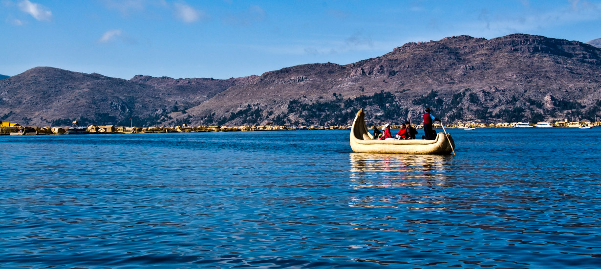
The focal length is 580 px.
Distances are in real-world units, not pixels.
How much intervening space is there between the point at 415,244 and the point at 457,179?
534 inches

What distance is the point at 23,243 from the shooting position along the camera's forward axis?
36.9 feet

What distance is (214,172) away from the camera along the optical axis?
28.7m

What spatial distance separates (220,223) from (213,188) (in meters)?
7.96

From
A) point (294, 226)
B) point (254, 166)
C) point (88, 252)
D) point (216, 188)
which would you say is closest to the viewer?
point (88, 252)

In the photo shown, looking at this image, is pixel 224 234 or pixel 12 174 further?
pixel 12 174

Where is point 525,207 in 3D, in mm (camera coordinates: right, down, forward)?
(6037, 1951, 15508)

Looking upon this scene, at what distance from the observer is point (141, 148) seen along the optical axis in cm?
6303

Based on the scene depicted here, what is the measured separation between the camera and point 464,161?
35.4 m

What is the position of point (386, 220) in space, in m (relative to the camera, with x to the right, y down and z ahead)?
(2.02, 2.02, 13.51)

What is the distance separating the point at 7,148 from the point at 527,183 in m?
55.2

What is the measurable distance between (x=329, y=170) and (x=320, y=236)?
58.6 ft

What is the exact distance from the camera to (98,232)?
1230 cm

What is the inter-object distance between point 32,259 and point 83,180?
1543 centimetres

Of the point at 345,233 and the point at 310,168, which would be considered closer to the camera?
the point at 345,233

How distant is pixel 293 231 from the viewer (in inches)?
482

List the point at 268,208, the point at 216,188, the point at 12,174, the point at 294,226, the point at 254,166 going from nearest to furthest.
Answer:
the point at 294,226 < the point at 268,208 < the point at 216,188 < the point at 12,174 < the point at 254,166

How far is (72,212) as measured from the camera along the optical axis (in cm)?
1515

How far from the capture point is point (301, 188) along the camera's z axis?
814 inches

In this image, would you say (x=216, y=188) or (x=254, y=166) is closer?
(x=216, y=188)

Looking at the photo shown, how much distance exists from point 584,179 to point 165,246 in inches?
751

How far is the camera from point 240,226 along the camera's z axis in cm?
1282

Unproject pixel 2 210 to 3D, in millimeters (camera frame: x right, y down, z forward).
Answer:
(-8098, 2049, 15656)
